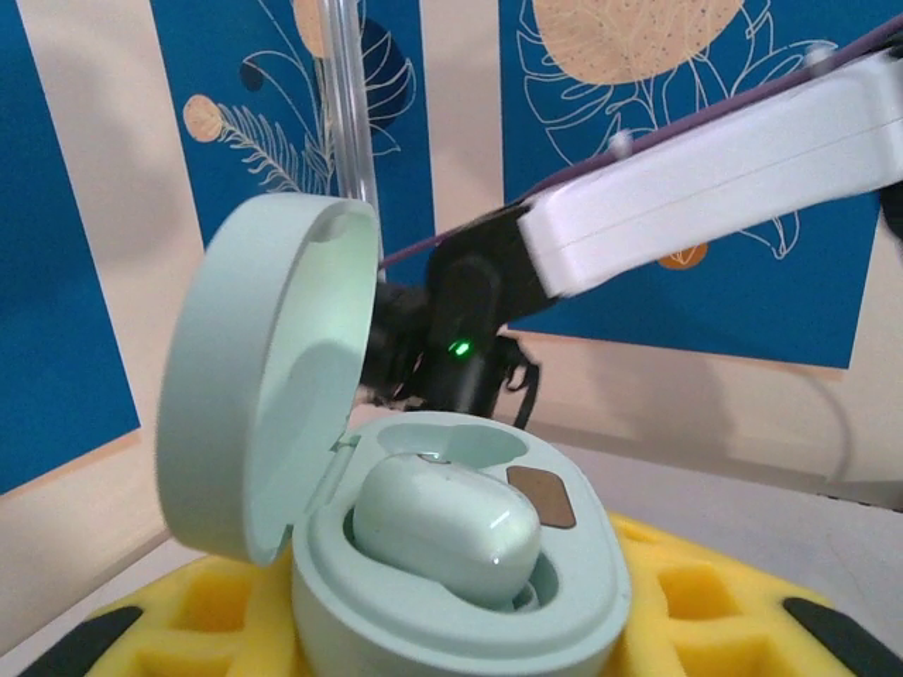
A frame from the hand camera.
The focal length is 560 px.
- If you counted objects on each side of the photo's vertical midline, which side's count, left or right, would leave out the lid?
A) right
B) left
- A
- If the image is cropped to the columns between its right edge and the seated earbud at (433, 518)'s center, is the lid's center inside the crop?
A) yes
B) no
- B
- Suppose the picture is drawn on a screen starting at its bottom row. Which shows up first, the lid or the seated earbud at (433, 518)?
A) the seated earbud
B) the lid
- A
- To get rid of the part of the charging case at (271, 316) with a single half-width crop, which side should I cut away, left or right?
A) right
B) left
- B
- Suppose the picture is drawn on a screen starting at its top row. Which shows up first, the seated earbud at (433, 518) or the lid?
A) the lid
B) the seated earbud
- A
